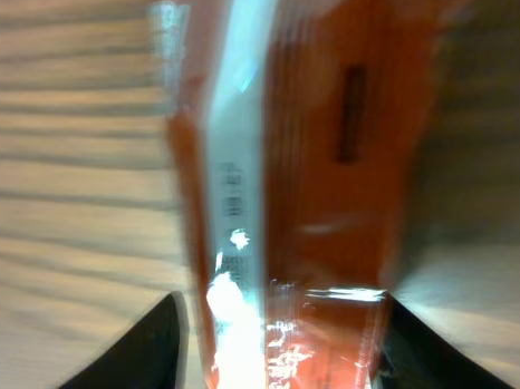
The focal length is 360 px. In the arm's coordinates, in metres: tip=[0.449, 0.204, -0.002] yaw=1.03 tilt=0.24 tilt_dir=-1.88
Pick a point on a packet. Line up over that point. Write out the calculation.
Packet: pixel (325, 155)
Where the gripper would land: (265, 319)
Offset right in the image ≈ 0.011 m
Offset up in the image ≈ 0.049 m
Image right, in the arm's axes = (cos(yaw), sin(yaw)) = (cos(1.03), sin(1.03)) = (0.515, 0.857)
Image up, in the arm's axes = (-sin(yaw), cos(yaw)) = (-0.857, 0.515)
Move = offset right × image right + offset up × image up = 0.011 × (0.515, 0.857) + 0.049 × (-0.857, 0.515) = (-0.036, 0.035) m
Target = tip + move = (0.449, 0.204) + (-0.036, 0.035) = (0.413, 0.239) m
Distance to move = √((-0.036)² + 0.035²) = 0.050 m
Lined up before the move (within 0.02 m)? 0.050 ≥ 0.02, so no
